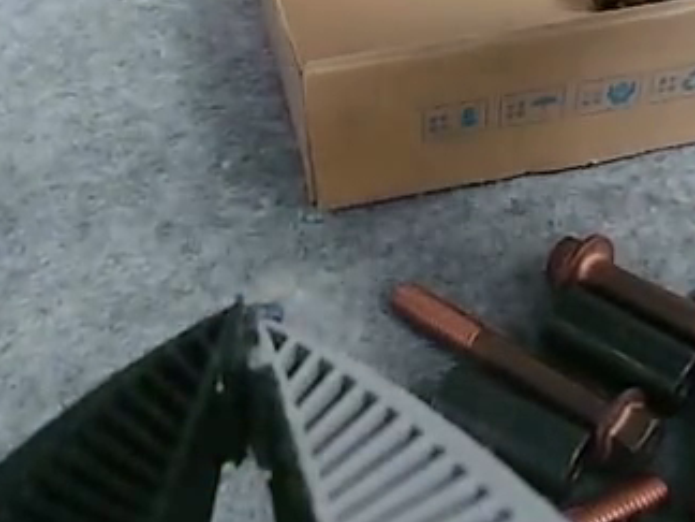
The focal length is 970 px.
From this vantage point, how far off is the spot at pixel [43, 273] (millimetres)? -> About 282 mm.
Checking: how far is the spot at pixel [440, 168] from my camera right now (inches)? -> Around 11.0 in.
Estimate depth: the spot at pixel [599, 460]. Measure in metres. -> Roughly 0.220 m.
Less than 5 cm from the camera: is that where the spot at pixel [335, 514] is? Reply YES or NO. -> NO
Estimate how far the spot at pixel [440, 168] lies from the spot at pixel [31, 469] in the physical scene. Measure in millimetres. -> roughly 195 mm
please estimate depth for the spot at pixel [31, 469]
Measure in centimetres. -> 10.0 cm from the camera.
